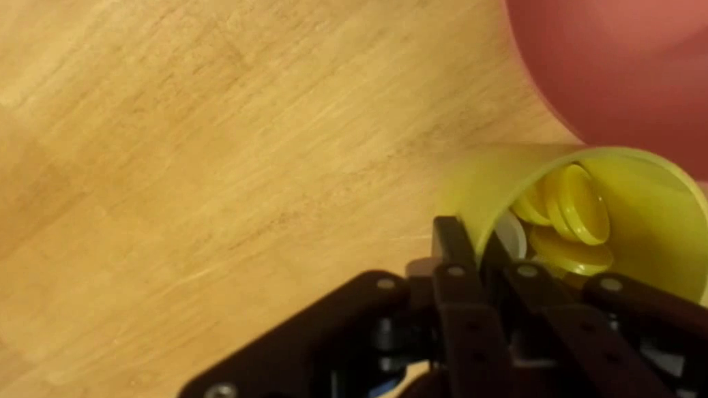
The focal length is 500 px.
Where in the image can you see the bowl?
[653,68]

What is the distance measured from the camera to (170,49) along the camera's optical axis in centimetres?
27.5

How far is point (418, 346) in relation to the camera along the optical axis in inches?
4.90

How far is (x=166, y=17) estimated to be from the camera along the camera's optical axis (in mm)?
269

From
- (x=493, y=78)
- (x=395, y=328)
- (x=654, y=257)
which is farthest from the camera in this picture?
(x=493, y=78)

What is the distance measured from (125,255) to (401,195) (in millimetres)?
192

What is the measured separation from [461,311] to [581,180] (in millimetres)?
113

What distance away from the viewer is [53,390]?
1.331ft

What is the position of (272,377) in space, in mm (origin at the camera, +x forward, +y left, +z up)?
(91, 15, -32)

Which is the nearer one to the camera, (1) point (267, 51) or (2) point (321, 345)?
(2) point (321, 345)

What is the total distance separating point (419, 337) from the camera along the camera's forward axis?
4.87 inches

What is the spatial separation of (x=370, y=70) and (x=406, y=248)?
0.10m

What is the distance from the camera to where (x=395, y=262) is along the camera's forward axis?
0.30m

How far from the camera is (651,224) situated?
0.17 meters

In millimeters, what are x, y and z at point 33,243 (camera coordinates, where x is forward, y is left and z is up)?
(349, 218, -30)

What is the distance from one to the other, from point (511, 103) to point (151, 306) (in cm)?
27.0

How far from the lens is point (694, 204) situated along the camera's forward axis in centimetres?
15.1

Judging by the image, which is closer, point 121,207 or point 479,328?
point 479,328
